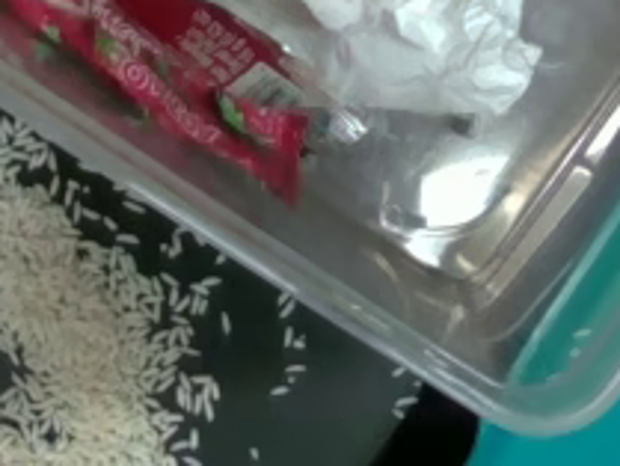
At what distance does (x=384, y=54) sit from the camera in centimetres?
25.4

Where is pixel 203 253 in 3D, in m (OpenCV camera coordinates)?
(-0.032, 0.006, 0.296)

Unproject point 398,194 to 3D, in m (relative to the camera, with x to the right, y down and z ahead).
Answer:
(0.027, -0.012, 0.291)

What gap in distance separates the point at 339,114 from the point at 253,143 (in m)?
0.044

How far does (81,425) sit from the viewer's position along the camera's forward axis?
0.985 ft

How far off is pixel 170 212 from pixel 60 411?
12.5 cm

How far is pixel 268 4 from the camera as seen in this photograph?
26.3cm

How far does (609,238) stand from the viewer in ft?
0.934

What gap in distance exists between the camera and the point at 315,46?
0.860 ft

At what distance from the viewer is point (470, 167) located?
0.951ft

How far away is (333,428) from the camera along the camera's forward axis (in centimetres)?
30.4

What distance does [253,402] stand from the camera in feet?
0.991

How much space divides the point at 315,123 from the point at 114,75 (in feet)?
0.197

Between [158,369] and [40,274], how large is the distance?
46 mm

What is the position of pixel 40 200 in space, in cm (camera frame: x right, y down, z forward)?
(-8.0, -1.0, 29.3)

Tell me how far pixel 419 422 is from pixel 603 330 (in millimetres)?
101

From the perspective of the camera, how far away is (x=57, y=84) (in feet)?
0.756
